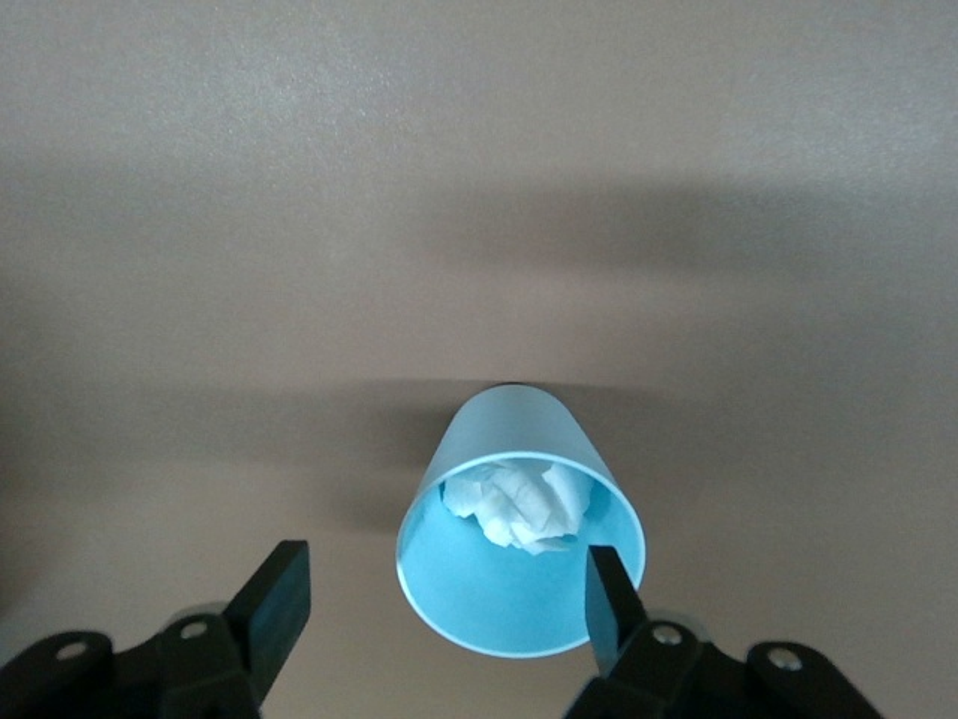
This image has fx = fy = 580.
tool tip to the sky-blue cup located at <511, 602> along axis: 1.7 inches
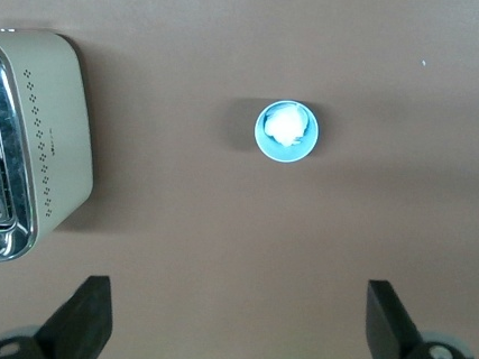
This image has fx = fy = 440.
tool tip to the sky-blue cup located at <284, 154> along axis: 16.4 inches
